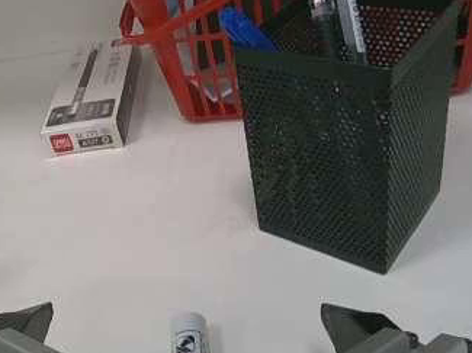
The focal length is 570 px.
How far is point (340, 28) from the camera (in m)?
0.271
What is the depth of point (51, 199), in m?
0.375
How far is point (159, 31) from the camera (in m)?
0.349
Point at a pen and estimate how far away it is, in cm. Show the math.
Position in the image: (188, 339)
Endpoints: (172, 338), (208, 338)
Size in the image = 208 - 172 = 36 px
Physical size ≈ 1.6 cm
Depth = focal length · physical size / size in the image = 570 · 1.6 / 36 = 25.3 cm
